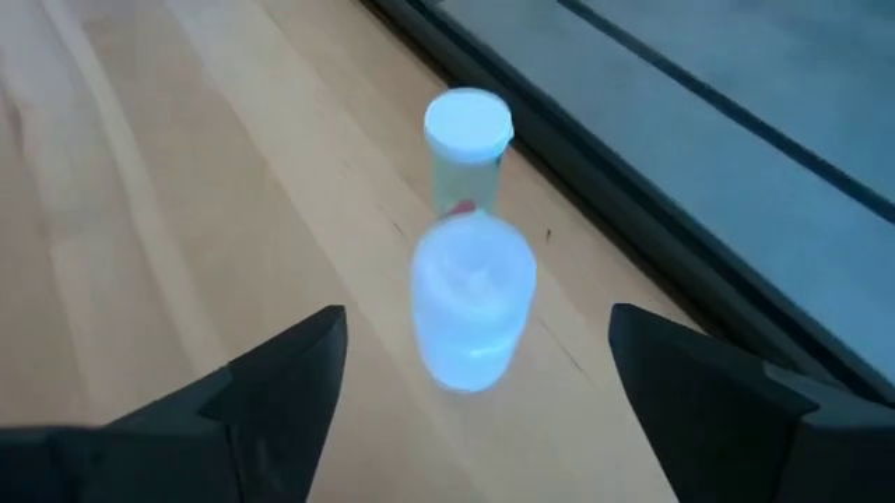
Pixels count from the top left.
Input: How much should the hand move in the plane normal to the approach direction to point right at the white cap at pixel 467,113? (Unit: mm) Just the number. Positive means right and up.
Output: (-4, 46)
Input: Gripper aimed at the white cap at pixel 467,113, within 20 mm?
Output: nope
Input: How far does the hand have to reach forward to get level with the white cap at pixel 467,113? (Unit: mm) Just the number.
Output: 48
